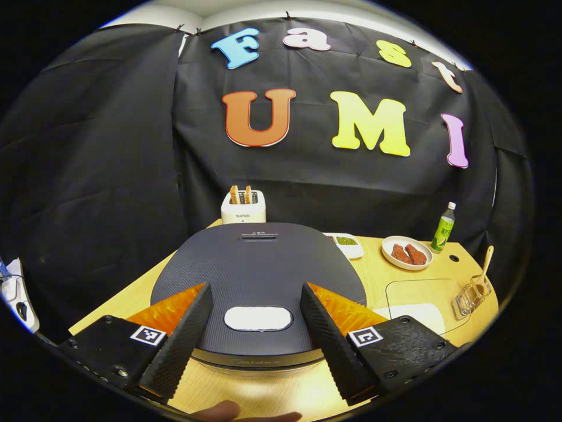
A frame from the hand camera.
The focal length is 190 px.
<question>What is the distance between the tabletop at 411,281 and the pale button at 257,318, measured point to point?</question>
<answer>roughly 50.2 cm</answer>
<question>Of the rice cooker at 256,275 and point 369,105, which lies nearer to the camera?</question>
<answer>the rice cooker at 256,275</answer>
<question>Quick one: depth of the tabletop at 411,281?</question>
<answer>roughly 40.0 cm</answer>
<question>How much distance separates the camera from the pale button at 257,318?</question>
<answer>roughly 12.0 cm</answer>
<question>Camera-to-point 176,83 range?</question>
<answer>roughly 61.7 cm</answer>
<question>quick check: point 400,201 or point 307,255 closer to cam?</question>
<answer>point 307,255</answer>
<question>Point 170,138: less than 110 cm from camera? Write 1 for yes and 0 for no.</question>
<answer>1</answer>
